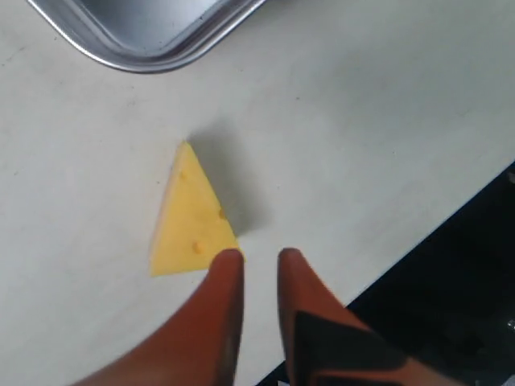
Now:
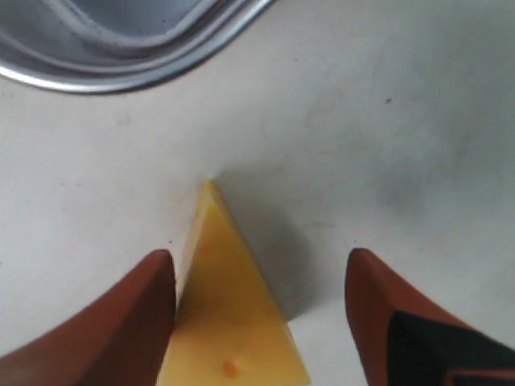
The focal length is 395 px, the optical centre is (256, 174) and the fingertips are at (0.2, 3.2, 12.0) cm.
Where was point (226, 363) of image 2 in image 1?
[194, 244]
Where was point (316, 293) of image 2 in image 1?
[253, 220]
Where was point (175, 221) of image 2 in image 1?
[160, 168]
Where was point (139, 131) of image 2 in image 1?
[141, 110]
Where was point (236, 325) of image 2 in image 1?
[200, 220]
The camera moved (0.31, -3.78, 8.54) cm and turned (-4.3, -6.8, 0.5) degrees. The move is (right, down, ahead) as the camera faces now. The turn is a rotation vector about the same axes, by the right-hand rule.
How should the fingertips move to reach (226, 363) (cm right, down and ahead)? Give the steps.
In image 1: (194, 244)
Lens distortion: small
With the camera's turn undone = (194, 244) rotated by (4.3, 6.8, -0.5) degrees = (242, 213)
Shift in y = 213 - 363 = -150 px
Pixels from centre = 213 - 174 = 39 px
Depth = (focal length * move down - pixels from centre * move ahead) / shift = (395 * (-3.78) - 39 * 8.54) / (-150) = (-1493.1 - 333.06) / (-150) = -1826.16 / (-150) = 12.2 cm
Right of the camera = (x - centre x) * depth / focal length = (226 - 256) * 12.2 / 395 = -0.9 cm
Down from the camera = (y - centre y) * depth / focal length = (363 - 174) * 12.2 / 395 = 5.8 cm
Offset = (right, down, depth) - fingertips = (-0.9, 5.8, 12.2) - (0.2, 3.2, 12.0) = (-1.1, 2.6, 0.2) cm
Between the fingers? no
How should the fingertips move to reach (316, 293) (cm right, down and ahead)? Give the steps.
In image 1: (253, 220)
Lens distortion: small
With the camera's turn undone = (253, 220) rotated by (4.3, 6.8, -0.5) degrees = (300, 190)
Shift in y = 190 - 293 = -103 px
Pixels from centre = 190 - 174 = 16 px
Depth = (focal length * move down - pixels from centre * move ahead) / shift = (395 * (-3.78) - 16 * 8.54) / (-103) = (-1493.1 - 136.64) / (-103) = -1629.74 / (-103) = 15.8 cm
Right of the camera = (x - centre x) * depth / focal length = (316 - 256) * 15.8 / 395 = 2.4 cm
Down from the camera = (y - centre y) * depth / focal length = (293 - 174) * 15.8 / 395 = 4.8 cm
Offset = (right, down, depth) - fingertips = (2.4, 4.8, 15.8) - (0.2, 3.2, 12.0) = (2.2, 1.6, 3.8) cm
Between the fingers? no
